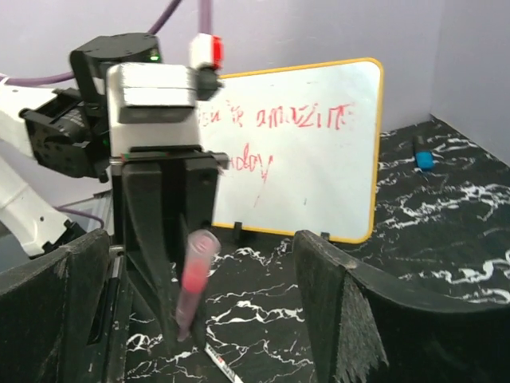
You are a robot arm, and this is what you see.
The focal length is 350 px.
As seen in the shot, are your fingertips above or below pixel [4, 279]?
above

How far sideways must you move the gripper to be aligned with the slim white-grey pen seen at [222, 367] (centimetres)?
right 1.4 cm

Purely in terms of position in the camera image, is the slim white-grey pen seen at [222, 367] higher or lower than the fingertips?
lower

